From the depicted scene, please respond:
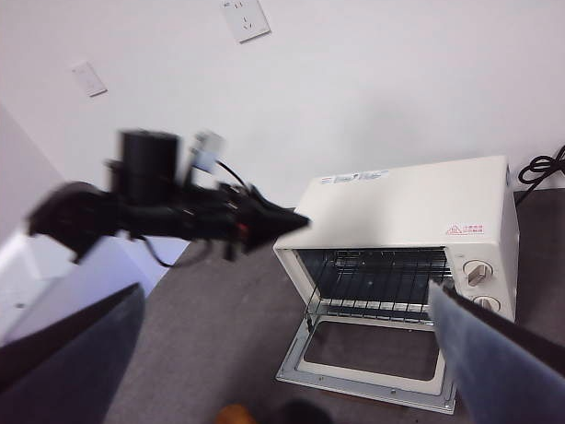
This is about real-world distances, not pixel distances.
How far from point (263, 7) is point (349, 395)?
0.75 metres

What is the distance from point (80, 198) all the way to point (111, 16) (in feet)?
2.52

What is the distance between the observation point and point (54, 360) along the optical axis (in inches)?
3.34

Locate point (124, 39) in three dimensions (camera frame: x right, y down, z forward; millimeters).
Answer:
(-388, -425, 1037)

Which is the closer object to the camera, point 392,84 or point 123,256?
point 392,84

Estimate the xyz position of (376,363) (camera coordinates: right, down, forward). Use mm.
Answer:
(158, 254, 693)

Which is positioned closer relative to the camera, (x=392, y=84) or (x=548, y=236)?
(x=548, y=236)

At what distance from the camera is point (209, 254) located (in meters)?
1.15

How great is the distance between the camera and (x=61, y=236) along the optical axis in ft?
1.39

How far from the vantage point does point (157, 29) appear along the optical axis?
983 millimetres

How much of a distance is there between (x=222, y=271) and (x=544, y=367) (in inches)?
39.80

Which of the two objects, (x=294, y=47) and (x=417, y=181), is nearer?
(x=417, y=181)

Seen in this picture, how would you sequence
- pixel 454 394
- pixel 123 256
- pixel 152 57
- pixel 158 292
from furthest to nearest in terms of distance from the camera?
pixel 123 256, pixel 158 292, pixel 152 57, pixel 454 394

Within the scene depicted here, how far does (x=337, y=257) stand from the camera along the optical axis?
80.7 centimetres

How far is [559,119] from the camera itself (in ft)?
2.45

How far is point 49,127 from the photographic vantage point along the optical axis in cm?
137.3

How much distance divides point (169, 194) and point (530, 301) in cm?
58.8

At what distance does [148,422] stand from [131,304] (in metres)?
0.80

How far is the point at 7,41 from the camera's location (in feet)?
3.89

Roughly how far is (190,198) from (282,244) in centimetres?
27.6

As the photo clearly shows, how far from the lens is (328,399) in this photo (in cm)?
68.0

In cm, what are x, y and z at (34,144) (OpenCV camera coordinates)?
(-84.9, -23.2, 145.1)

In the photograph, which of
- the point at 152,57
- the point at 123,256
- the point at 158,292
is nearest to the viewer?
the point at 152,57
